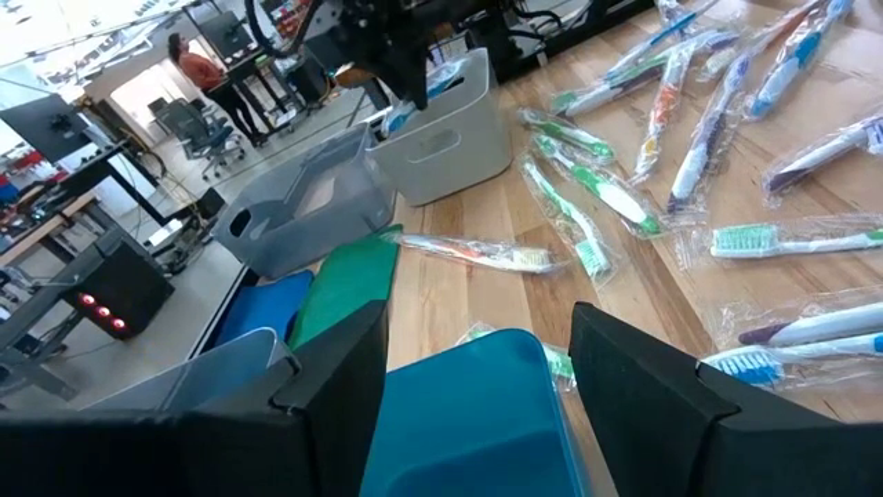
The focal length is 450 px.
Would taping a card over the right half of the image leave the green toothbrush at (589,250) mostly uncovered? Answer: no
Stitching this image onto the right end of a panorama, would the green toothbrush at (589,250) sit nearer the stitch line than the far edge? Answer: no
